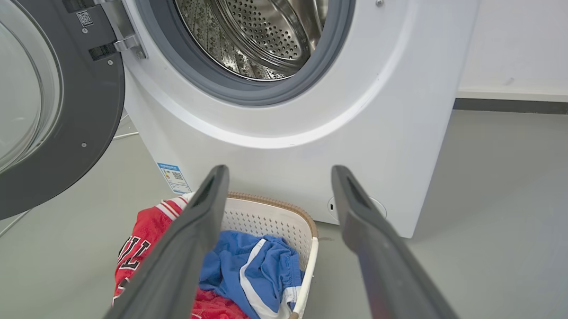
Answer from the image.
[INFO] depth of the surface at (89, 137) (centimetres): 45
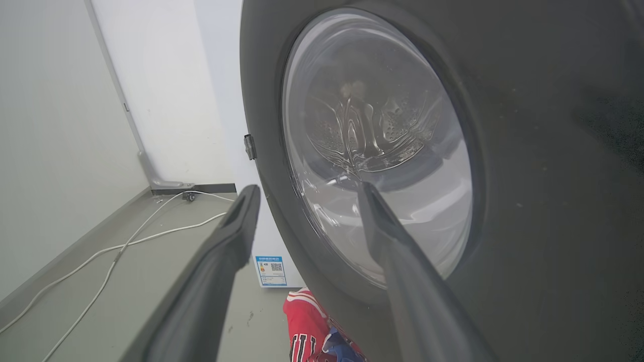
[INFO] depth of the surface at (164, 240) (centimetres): 95
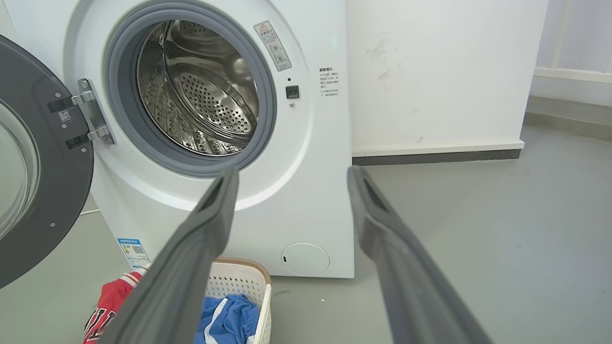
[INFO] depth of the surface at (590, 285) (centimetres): 64
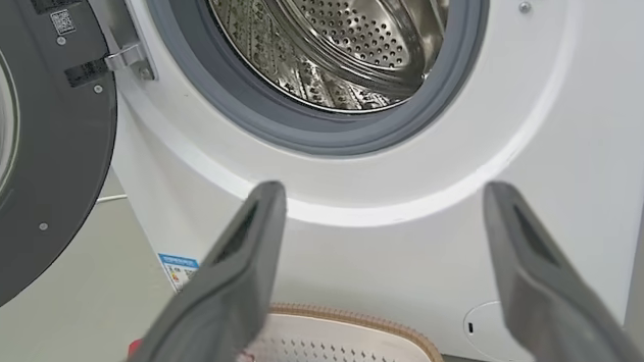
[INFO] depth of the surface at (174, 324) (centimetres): 8
